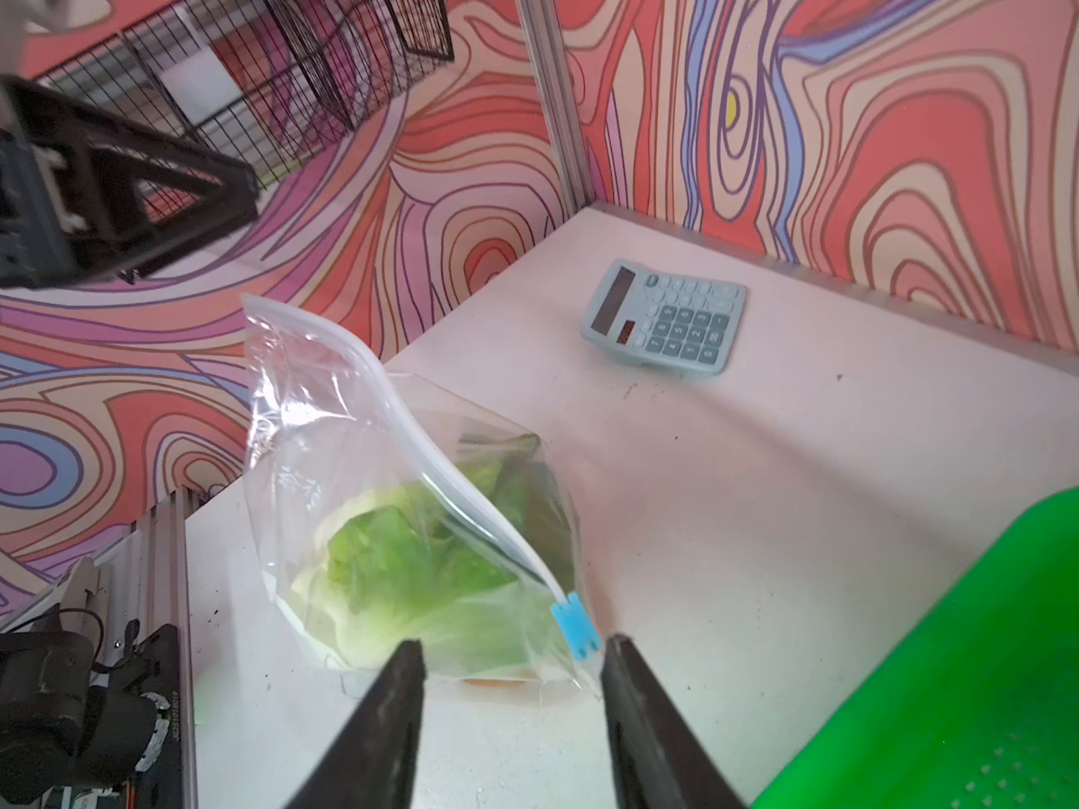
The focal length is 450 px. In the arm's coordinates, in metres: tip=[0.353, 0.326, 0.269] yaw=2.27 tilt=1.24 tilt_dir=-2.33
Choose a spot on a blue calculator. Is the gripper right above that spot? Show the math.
Blue calculator: at (663, 318)
Going straight down, the gripper lands at: (644, 788)
Offset right in the image ≈ 0.096 m
Offset up in the image ≈ 0.354 m
Image right, in the arm's axes = (cos(yaw), sin(yaw)) = (cos(2.27), sin(2.27)) = (-0.644, 0.765)
Image up, in the arm's axes = (-sin(yaw), cos(yaw)) = (-0.765, -0.644)
Move = offset right × image right + offset up × image up = 0.096 × (-0.644, 0.765) + 0.354 × (-0.765, -0.644) = (-0.333, -0.155) m
Target = tip + move = (0.353, 0.326) + (-0.333, -0.155) = (0.020, 0.171) m
Distance to move = √((-0.333)² + (-0.155)²) = 0.367 m
Lined up (within 0.02 m)? 0.367 ≥ 0.02, so no
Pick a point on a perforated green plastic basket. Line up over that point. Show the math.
Perforated green plastic basket: at (1022, 703)
Going straight down, the gripper lands at: (644, 788)
Offset right in the image ≈ 0.202 m
Offset up in the image ≈ 0.025 m
Image right, in the arm's axes = (cos(yaw), sin(yaw)) = (cos(2.27), sin(2.27)) = (-0.644, 0.765)
Image up, in the arm's axes = (-sin(yaw), cos(yaw)) = (-0.765, -0.644)
Move = offset right × image right + offset up × image up = 0.202 × (-0.644, 0.765) + 0.025 × (-0.765, -0.644) = (-0.149, 0.138) m
Target = tip + move = (0.353, 0.326) + (-0.149, 0.138) = (0.204, 0.464) m
Distance to move = √((-0.149)² + 0.138²) = 0.203 m
Lined up before the move (within 0.02 m)? 0.203 ≥ 0.02, so no
